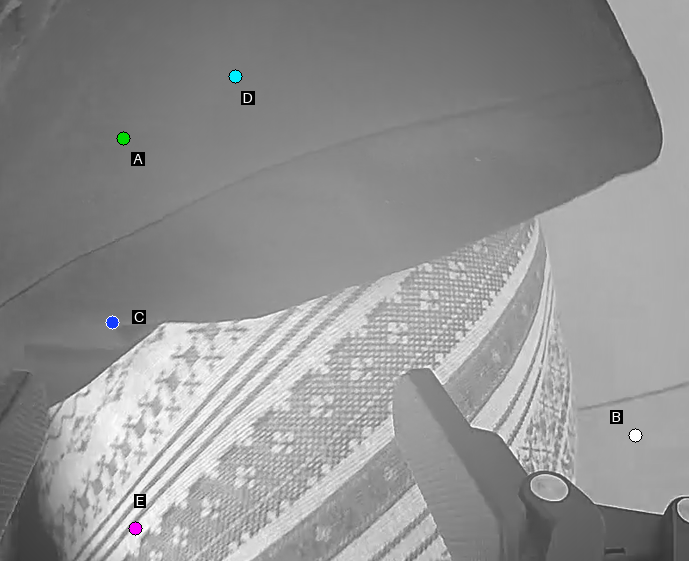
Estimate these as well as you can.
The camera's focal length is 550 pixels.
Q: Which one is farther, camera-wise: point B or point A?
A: point B
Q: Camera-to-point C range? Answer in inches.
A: 6.4
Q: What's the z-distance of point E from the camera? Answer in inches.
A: 6.2
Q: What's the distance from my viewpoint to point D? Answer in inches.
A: 6.1
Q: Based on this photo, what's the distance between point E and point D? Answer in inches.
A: 5.8
